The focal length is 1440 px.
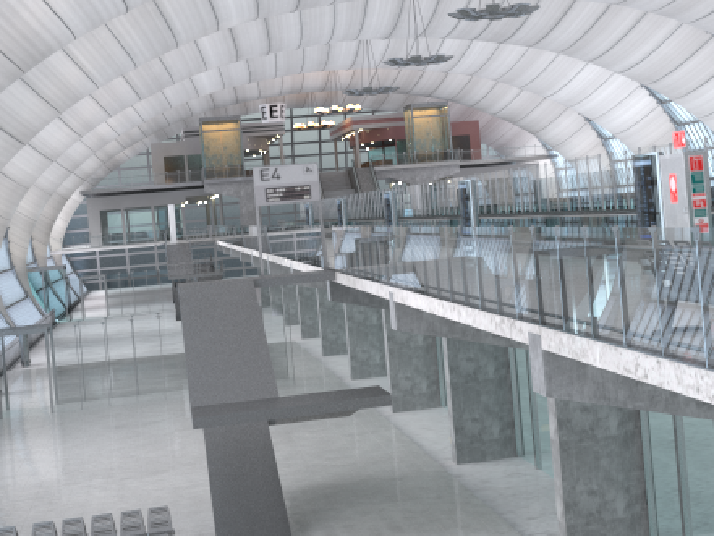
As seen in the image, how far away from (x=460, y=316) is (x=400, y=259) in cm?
464

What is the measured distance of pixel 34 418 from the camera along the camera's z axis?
52.5 m

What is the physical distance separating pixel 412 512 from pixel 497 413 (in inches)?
242

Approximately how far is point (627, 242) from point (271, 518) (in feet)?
61.2

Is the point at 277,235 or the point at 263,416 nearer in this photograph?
the point at 263,416

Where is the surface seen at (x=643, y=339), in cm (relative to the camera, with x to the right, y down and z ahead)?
(238, 60, 1184)

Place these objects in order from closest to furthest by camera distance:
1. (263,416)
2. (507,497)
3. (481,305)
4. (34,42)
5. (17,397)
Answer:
(481,305)
(263,416)
(507,497)
(34,42)
(17,397)

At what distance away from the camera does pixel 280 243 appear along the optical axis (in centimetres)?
4837

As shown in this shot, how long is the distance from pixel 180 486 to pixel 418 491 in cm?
678

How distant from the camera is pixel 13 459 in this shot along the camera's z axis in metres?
43.5

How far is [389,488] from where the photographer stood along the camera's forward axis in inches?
1304

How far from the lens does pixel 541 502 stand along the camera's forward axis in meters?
30.3

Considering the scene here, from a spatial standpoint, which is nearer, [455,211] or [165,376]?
[455,211]

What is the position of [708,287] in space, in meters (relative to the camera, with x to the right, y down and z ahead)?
(2.55, 0.15, 10.26)

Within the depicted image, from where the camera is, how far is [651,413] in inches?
997

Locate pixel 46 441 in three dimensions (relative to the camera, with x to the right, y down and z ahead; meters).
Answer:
(-9.52, 5.32, 46.49)

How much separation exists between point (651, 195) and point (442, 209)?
31.1 m

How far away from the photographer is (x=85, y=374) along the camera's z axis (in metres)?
53.7

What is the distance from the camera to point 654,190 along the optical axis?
21590 millimetres

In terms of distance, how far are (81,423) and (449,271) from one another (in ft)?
105

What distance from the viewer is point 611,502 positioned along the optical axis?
25.9m

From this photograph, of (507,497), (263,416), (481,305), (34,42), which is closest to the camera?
(481,305)

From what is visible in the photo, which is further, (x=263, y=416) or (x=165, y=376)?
(x=165, y=376)
